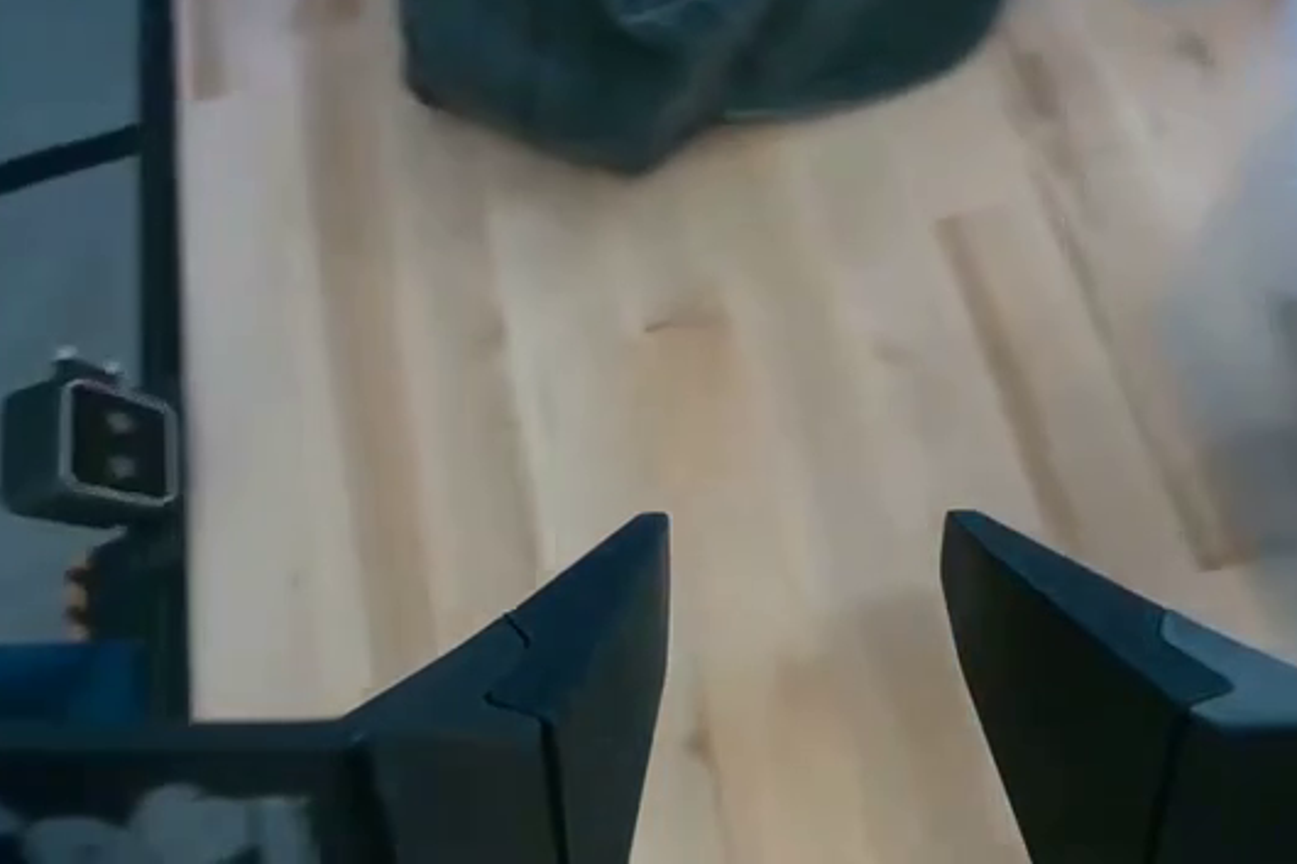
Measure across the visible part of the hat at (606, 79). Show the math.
Real span: about 21.9 cm
Endpoints: (407, 79), (928, 79)
Span in pixels = 928 - 407 = 521 px
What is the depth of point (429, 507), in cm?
30.5
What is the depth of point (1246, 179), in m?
0.308
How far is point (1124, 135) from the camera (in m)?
0.320
